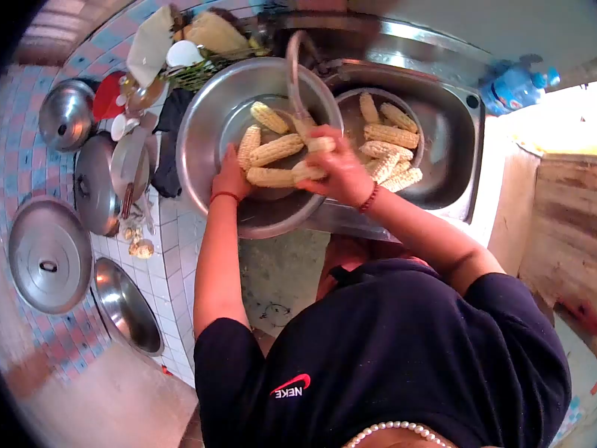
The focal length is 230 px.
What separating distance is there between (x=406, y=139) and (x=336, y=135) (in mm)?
312

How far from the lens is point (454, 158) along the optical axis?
0.543 meters

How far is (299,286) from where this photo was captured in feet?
4.762

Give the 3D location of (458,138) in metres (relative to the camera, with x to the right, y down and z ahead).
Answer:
(0.461, -0.255, 0.522)

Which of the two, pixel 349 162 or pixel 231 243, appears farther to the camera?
pixel 231 243

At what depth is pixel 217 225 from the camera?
0.415 metres

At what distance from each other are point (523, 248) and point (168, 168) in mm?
2145

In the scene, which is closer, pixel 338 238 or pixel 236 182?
pixel 236 182

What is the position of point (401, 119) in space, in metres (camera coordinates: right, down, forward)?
(0.271, -0.286, 0.532)

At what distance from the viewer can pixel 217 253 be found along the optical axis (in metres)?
0.382

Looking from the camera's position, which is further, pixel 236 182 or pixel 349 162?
pixel 236 182

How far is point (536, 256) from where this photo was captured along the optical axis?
1.028 m

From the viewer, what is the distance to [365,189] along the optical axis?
13.83 inches

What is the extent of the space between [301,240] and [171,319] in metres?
0.901

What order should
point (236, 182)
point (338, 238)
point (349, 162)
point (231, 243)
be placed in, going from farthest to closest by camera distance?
point (338, 238), point (236, 182), point (231, 243), point (349, 162)

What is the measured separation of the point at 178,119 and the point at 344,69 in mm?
461

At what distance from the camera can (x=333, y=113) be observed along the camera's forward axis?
38.8cm

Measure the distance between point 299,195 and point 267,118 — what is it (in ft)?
0.795

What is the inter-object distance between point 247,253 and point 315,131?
4.002ft

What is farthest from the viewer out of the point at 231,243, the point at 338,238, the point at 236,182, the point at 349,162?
the point at 338,238

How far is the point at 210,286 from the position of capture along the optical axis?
346mm

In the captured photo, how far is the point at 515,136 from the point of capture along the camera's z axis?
2.881ft

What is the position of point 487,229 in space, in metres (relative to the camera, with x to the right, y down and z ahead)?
(0.484, 0.012, 0.445)
